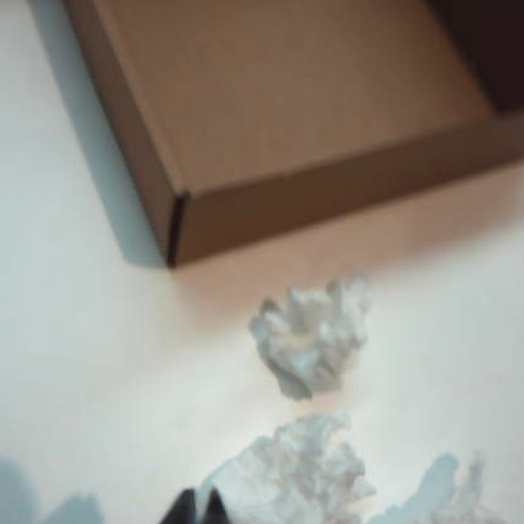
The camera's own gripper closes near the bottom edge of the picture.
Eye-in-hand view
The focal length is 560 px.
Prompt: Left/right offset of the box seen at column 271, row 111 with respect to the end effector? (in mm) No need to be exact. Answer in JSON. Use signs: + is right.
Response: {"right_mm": 15}

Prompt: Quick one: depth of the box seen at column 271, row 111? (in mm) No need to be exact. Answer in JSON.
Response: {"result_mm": 271}

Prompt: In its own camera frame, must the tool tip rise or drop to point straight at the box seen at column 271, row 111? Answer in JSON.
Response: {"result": "up"}

